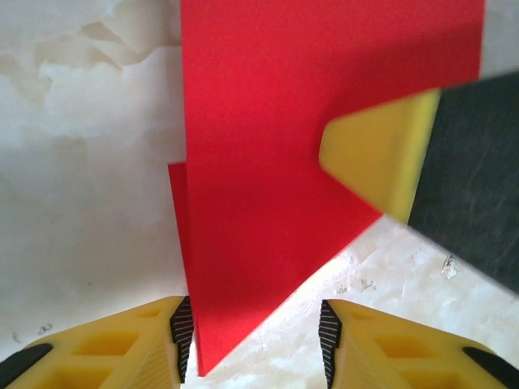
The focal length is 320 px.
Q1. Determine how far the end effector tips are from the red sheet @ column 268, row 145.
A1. It's 63 millimeters.

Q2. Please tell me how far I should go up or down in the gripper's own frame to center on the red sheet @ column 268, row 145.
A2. Move 35 millimeters up.

